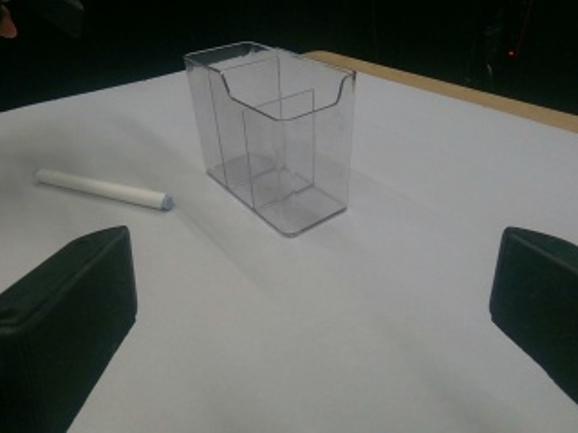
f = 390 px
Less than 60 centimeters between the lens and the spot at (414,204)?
yes
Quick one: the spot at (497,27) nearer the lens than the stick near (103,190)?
no
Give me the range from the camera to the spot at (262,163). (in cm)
25.3
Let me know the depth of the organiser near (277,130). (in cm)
22.4
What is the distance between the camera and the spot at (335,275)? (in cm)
24.3
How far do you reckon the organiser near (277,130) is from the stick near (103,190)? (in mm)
174
